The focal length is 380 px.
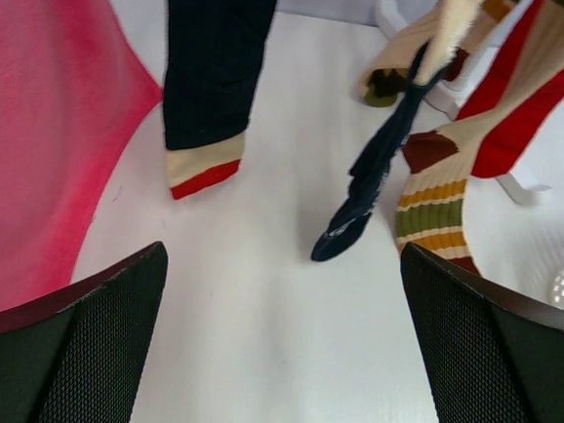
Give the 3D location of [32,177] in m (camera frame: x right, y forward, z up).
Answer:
(-0.181, 0.280, 0.025)

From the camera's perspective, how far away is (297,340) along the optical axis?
1.039ft

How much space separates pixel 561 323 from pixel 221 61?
0.691ft

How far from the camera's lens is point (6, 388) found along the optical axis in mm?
66

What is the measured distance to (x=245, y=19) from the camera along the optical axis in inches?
8.39

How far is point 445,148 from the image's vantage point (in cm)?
29.7

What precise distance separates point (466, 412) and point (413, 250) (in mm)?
56

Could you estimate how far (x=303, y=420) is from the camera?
0.944ft

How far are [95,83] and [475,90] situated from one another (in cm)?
33.9

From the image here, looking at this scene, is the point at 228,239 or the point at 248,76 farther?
the point at 228,239

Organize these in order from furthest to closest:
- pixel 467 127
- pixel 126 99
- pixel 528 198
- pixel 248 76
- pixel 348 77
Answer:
1. pixel 348 77
2. pixel 528 198
3. pixel 126 99
4. pixel 467 127
5. pixel 248 76

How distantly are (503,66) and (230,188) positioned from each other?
0.265 m

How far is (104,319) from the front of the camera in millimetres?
100

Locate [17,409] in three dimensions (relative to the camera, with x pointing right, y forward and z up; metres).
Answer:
(-0.048, 0.070, -0.036)

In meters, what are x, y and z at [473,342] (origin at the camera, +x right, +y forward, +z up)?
(0.047, 0.092, -0.032)

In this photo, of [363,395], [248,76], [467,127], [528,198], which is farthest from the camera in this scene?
[528,198]

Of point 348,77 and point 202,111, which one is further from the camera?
point 348,77

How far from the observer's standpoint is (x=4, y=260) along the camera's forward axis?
10.37 inches

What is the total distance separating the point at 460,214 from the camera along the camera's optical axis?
371mm

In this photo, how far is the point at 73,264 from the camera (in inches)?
12.78

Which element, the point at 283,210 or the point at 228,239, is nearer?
the point at 228,239

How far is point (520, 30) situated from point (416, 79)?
0.607ft

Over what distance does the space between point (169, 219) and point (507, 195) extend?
371mm
